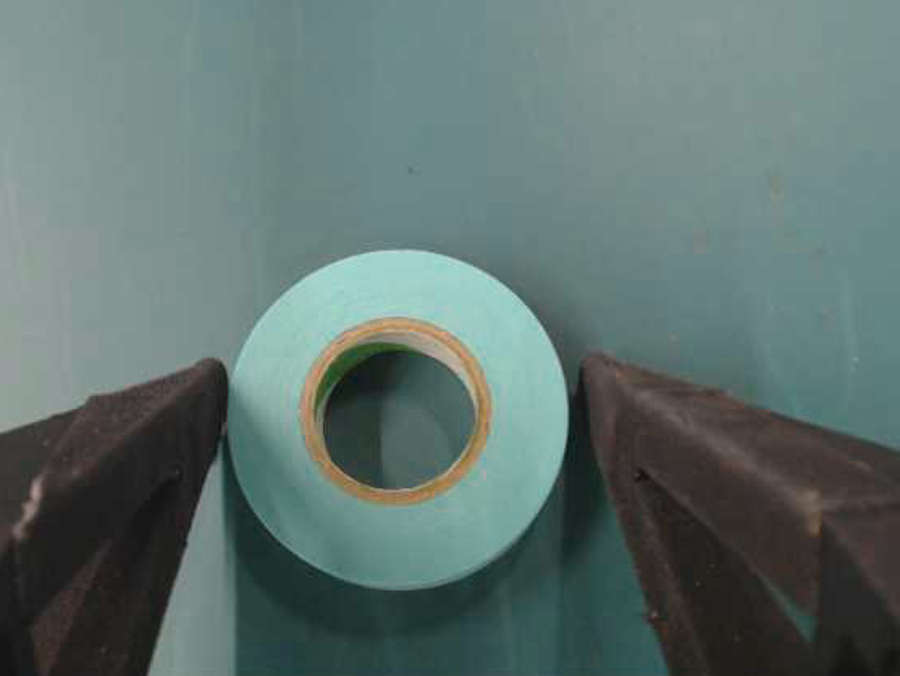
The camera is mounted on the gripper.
(1) In this image, is the tape narrower than 9.3cm? Return a boolean.
Solution: true
